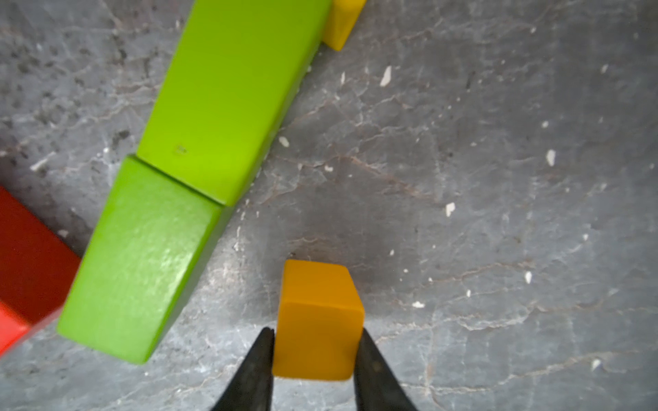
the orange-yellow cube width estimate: 0.03 m
